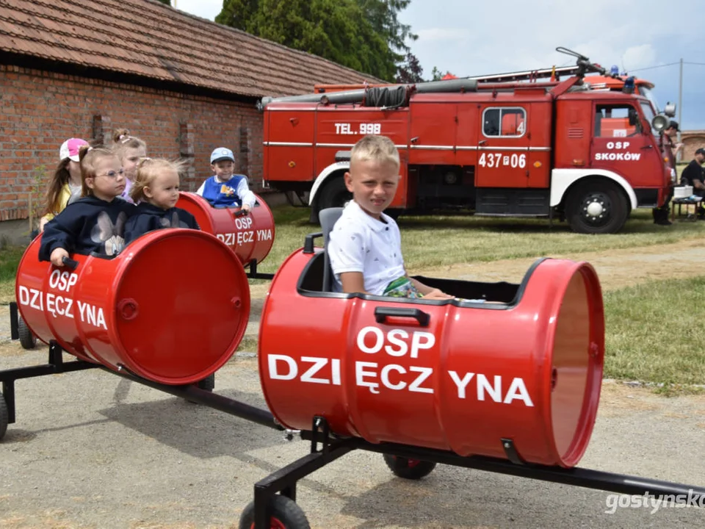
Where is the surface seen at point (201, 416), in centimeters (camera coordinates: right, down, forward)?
(-91, 91, 495)

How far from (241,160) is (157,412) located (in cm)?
1724

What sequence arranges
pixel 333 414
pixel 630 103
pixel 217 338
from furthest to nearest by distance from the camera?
pixel 630 103, pixel 217 338, pixel 333 414

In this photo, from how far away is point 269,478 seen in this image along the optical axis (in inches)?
119

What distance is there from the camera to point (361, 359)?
292 cm

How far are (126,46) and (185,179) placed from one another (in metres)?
3.30

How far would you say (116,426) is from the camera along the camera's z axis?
4.73m

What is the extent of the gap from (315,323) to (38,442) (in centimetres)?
224

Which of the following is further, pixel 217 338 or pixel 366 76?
pixel 366 76

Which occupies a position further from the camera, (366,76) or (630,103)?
(366,76)

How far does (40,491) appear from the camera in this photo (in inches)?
148

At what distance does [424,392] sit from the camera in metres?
2.82

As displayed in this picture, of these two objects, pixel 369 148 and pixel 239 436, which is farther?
pixel 239 436

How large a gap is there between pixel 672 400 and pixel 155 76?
45.1 ft

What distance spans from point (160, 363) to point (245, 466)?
681 millimetres

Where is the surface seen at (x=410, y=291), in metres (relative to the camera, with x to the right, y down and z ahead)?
(0.24, 0.11, 3.42)

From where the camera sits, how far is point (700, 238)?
14630 millimetres

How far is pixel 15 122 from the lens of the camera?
1308 centimetres

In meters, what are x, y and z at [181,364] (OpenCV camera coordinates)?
(-0.89, 0.52, 4.28)

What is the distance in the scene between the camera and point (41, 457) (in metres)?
4.23

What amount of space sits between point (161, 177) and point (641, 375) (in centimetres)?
339

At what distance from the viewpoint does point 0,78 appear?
12756 millimetres

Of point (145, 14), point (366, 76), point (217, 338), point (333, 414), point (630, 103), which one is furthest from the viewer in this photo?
point (366, 76)
